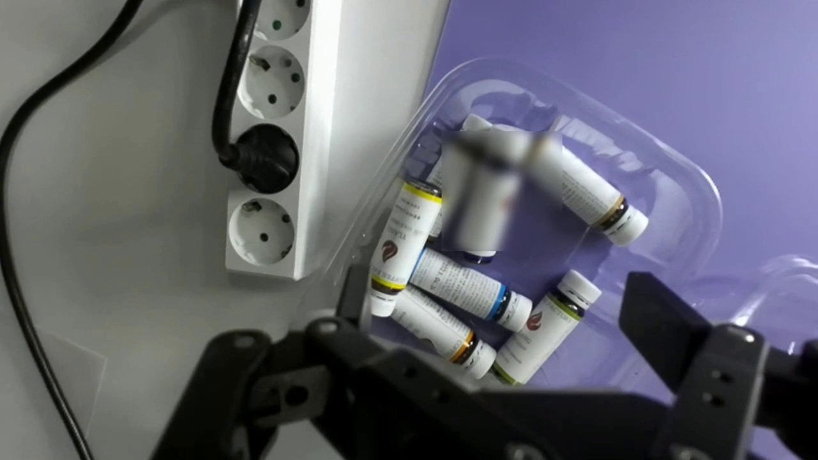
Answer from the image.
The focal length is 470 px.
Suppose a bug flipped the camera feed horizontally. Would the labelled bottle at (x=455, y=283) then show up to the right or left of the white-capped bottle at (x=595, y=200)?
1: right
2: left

1

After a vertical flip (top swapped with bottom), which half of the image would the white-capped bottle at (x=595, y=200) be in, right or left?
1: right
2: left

1

